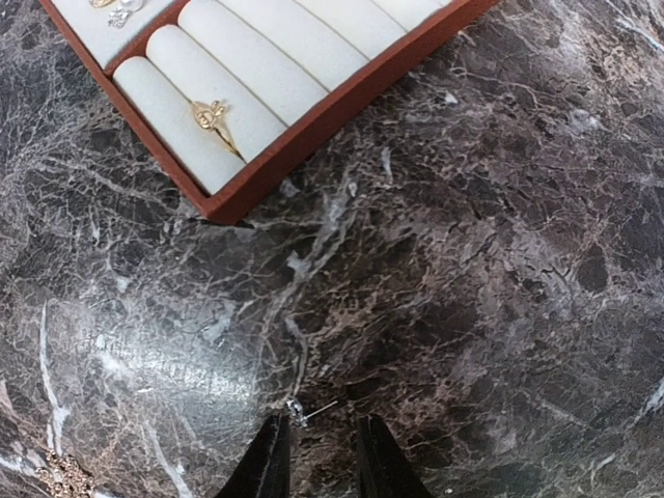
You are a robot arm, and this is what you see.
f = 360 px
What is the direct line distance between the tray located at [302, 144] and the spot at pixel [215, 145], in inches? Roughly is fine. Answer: 1 inch.
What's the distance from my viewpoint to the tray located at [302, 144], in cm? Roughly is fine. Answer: 9 centimeters.
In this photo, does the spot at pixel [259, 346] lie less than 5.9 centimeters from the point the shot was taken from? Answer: No.
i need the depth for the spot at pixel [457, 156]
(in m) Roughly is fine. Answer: 0.10 meters.
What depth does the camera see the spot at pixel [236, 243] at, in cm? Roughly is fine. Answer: 11 centimeters.
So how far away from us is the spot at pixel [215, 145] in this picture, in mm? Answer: 84 millimeters.
